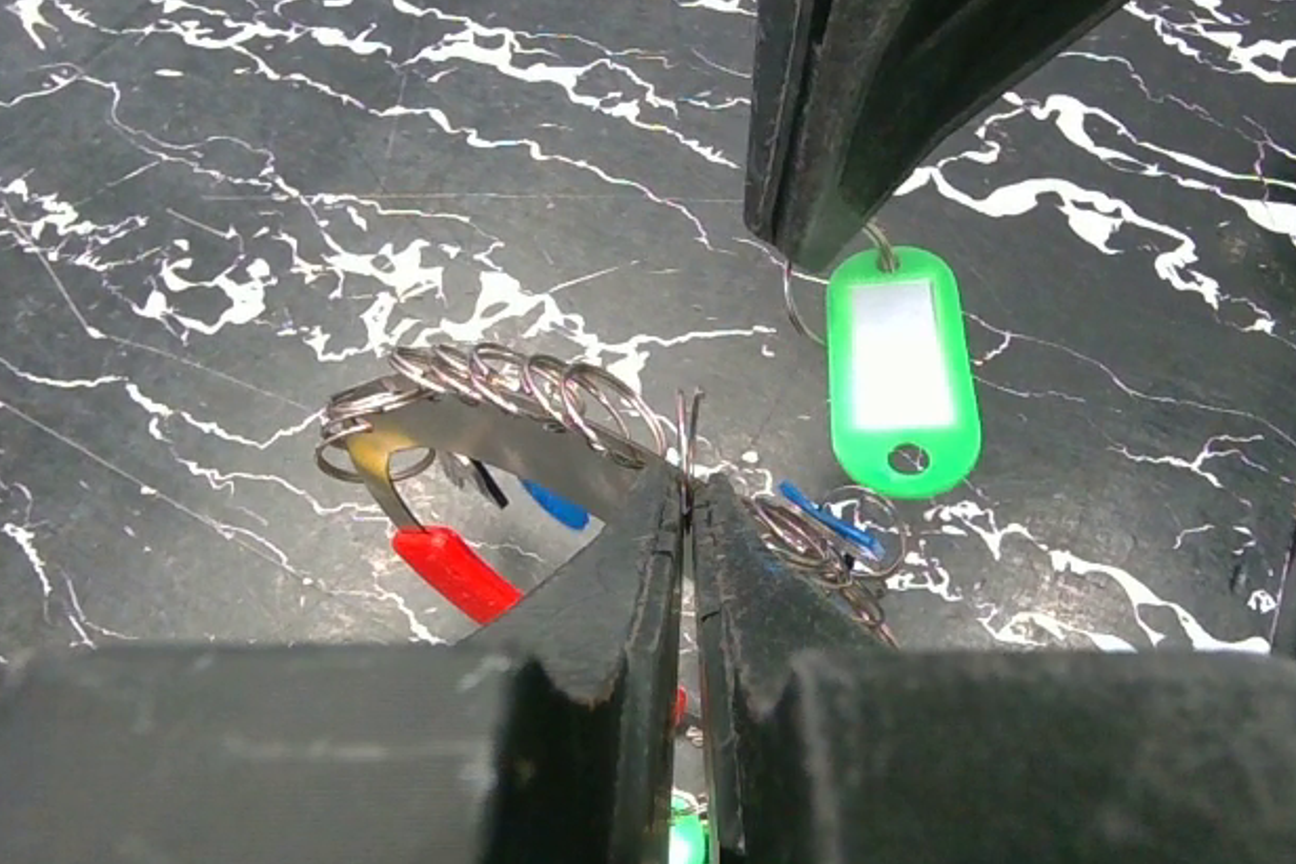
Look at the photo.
breadth of the green plastic tag at (899,358) (centimeters) ... 2
